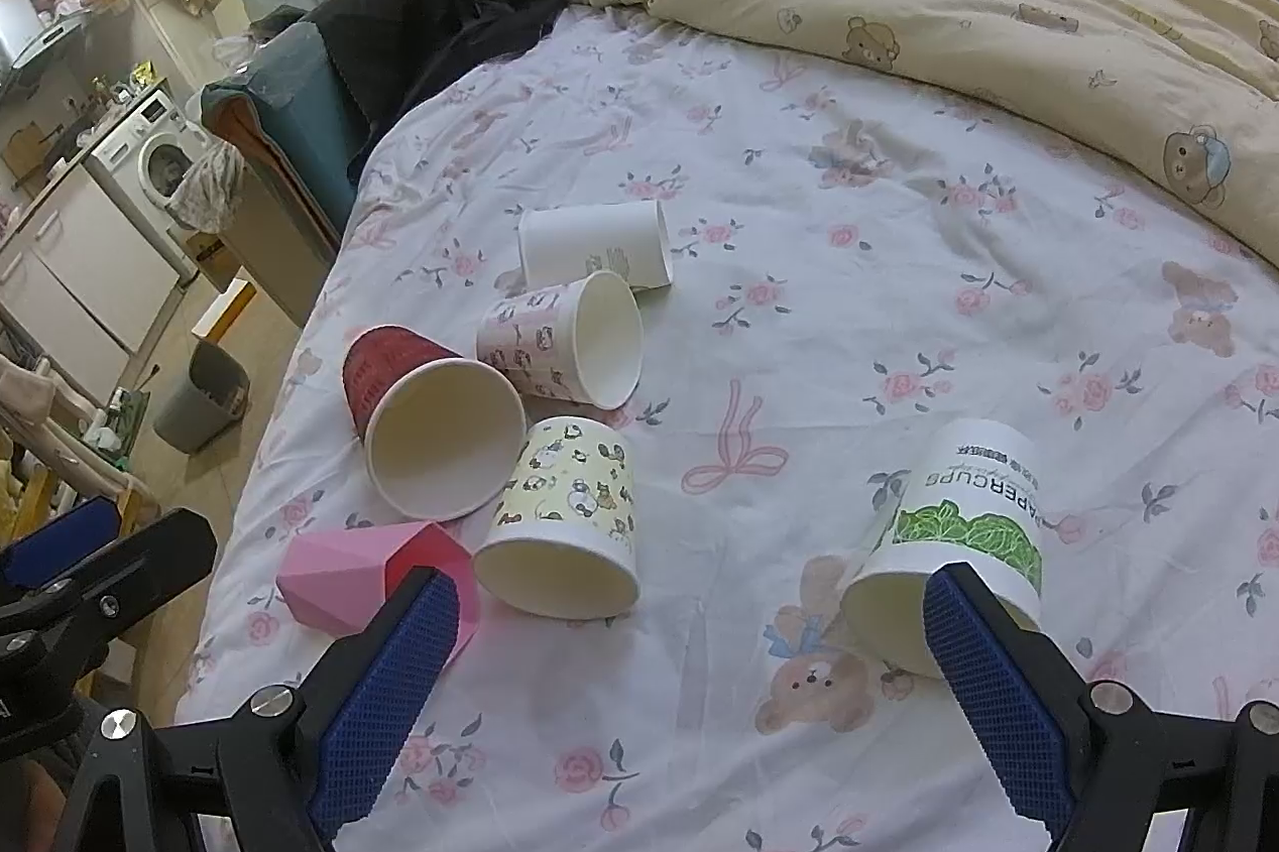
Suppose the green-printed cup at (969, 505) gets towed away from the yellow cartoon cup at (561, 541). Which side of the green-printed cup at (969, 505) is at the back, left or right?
left
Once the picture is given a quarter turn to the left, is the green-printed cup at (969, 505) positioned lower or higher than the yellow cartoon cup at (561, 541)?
higher
